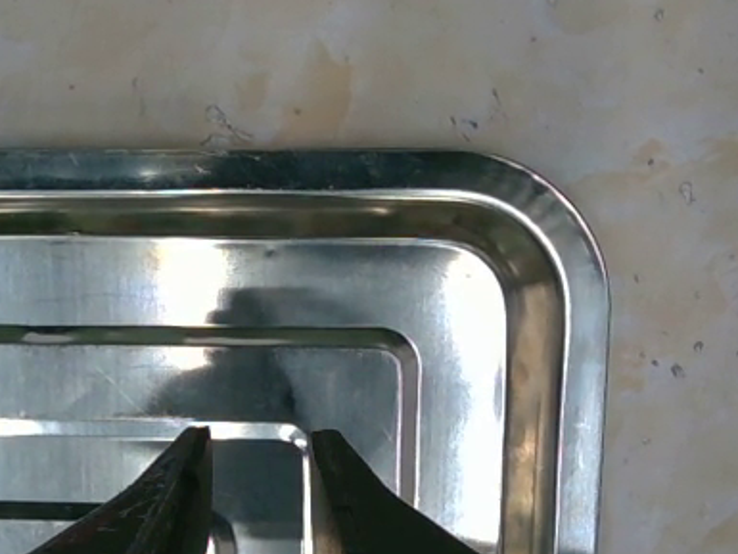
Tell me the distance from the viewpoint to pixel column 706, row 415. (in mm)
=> 189
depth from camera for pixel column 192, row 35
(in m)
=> 0.176
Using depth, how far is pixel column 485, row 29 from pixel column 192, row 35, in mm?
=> 68
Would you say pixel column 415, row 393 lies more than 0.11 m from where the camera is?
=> Yes
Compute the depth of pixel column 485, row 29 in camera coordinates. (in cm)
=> 18.2
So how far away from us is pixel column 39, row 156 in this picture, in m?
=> 0.168
